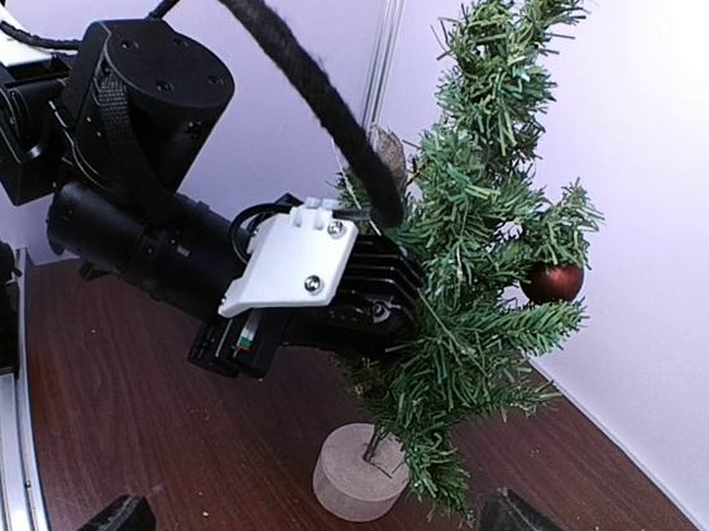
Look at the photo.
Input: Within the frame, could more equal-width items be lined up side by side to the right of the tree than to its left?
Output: no
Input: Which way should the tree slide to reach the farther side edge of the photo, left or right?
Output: left
